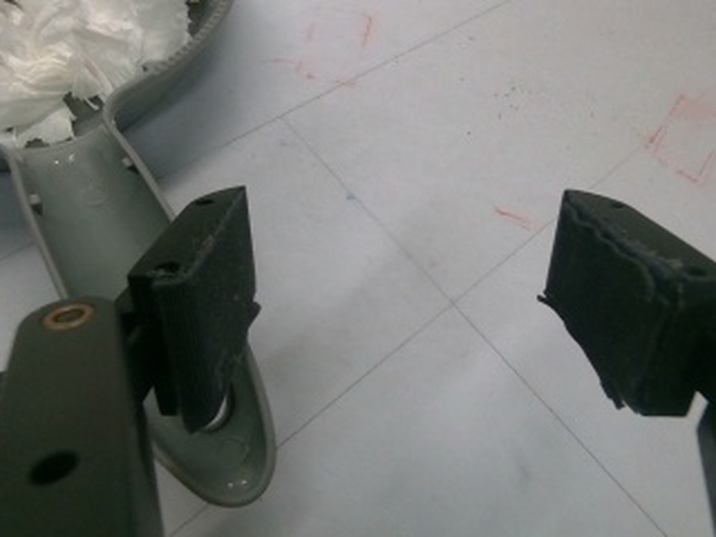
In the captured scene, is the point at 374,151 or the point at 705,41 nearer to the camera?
the point at 374,151

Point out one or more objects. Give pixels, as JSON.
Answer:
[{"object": "dustpan", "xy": [112, 211]}]

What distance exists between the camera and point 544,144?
18.4 centimetres

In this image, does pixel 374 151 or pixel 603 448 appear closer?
pixel 603 448

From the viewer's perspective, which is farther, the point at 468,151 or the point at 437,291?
the point at 468,151

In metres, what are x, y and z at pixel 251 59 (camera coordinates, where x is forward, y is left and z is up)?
(0.187, 0.041, 0.080)

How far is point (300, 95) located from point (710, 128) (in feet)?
0.561

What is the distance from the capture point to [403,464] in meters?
0.128

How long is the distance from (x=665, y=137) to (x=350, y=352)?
15.9 cm

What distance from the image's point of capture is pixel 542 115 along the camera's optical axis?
191 mm

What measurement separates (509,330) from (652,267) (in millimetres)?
74

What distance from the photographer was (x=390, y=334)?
5.67 inches

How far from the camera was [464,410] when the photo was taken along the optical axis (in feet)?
0.448

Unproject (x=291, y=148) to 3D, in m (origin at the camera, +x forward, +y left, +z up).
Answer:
(0.170, 0.023, 0.042)

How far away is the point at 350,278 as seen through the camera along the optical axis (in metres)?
0.151

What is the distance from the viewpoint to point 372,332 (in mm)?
144

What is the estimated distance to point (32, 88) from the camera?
0.150m

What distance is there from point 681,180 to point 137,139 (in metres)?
0.201
